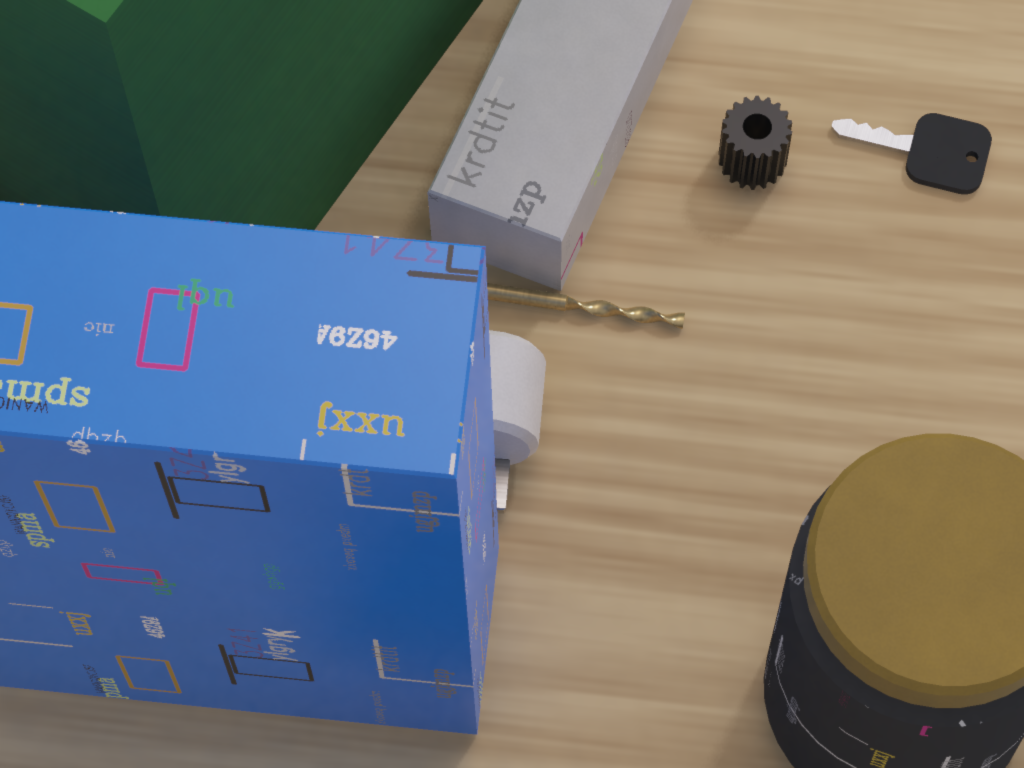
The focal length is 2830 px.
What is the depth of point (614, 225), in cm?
90.7
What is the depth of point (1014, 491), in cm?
74.0
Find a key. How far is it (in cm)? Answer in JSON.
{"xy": [932, 149], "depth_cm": 91.3}
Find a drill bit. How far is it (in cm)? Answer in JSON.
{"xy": [573, 304], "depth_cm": 89.2}
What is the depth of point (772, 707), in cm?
82.3
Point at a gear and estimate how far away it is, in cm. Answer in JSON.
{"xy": [755, 142], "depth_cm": 89.3}
